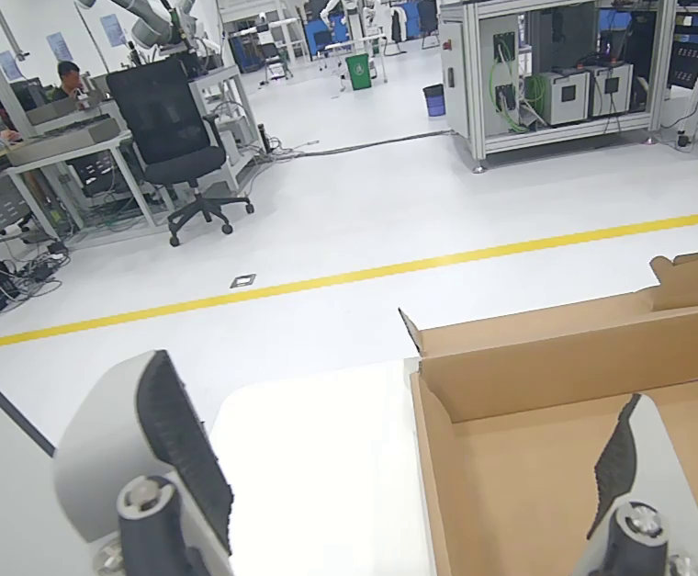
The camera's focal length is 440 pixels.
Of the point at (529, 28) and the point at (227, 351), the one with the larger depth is the point at (529, 28).
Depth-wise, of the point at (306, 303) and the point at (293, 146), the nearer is the point at (306, 303).
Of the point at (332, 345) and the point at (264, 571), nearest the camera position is the point at (264, 571).
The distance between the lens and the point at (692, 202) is 2.05 m.
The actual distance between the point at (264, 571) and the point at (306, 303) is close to 1.75 m.
